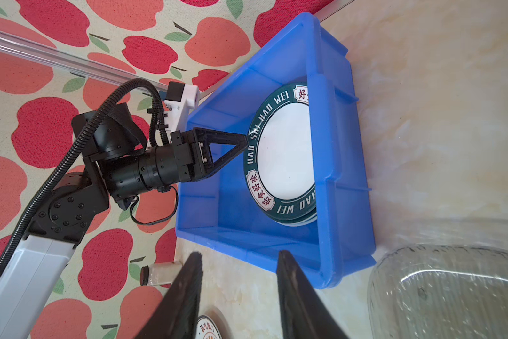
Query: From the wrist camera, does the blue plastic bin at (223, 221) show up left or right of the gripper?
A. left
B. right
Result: A
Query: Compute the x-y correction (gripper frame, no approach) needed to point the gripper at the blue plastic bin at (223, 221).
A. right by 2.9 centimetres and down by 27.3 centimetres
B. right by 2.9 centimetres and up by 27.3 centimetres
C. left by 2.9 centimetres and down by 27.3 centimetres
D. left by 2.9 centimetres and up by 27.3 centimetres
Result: C
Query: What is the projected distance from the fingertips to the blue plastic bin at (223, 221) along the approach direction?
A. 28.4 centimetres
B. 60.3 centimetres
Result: A
